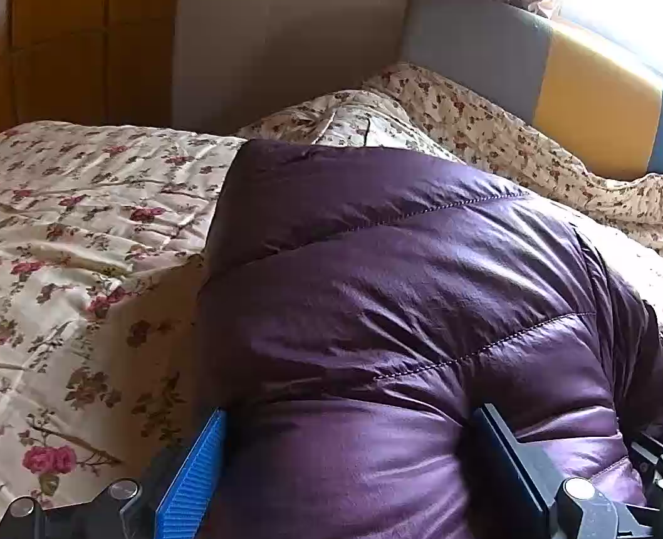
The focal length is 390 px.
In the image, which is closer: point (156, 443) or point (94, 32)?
point (156, 443)

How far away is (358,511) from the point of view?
7.4cm

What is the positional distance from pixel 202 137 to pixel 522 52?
2.577 ft

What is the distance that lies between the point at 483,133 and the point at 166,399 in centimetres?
86.6

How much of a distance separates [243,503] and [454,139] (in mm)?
898

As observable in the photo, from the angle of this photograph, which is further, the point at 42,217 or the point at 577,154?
the point at 577,154

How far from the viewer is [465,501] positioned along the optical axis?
0.080m

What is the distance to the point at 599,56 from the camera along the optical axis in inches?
27.43

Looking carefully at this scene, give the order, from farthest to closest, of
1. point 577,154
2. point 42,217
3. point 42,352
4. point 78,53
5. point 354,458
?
point 78,53
point 577,154
point 42,217
point 42,352
point 354,458

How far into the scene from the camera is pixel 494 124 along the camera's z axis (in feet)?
2.606

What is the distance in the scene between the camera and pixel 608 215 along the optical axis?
0.787m

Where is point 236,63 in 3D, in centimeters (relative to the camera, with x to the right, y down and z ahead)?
(-31.3, -68.1, 111.9)

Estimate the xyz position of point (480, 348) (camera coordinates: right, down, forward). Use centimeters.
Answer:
(4.6, 2.4, 11.0)

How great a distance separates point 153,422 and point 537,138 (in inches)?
35.72

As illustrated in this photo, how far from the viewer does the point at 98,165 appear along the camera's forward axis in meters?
0.351

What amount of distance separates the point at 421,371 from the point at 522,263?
57 millimetres

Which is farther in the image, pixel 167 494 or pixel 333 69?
pixel 333 69

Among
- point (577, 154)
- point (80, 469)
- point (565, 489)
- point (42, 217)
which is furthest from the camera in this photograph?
point (577, 154)

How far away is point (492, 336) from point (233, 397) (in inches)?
3.19

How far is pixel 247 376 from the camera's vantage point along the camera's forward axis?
10.5cm

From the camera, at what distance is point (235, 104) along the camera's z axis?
3.915 ft

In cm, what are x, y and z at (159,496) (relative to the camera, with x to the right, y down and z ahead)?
(-3.7, 4.6, 6.6)

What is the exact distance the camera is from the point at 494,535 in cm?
7.2
